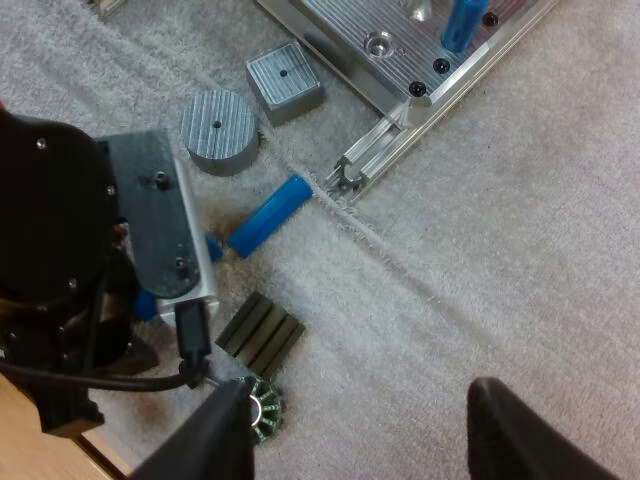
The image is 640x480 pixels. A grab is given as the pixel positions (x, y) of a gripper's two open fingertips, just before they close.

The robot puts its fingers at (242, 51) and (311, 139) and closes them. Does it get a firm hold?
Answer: Yes

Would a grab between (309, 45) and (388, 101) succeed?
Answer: No

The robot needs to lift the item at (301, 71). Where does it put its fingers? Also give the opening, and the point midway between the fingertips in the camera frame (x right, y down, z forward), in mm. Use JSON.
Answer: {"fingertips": [[245, 57], [322, 124]], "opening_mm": 73, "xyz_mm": [-31, -111, 424]}

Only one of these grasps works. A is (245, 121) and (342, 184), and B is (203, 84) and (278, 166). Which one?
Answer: B

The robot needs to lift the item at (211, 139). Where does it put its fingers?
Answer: [[181, 108], [265, 168]]

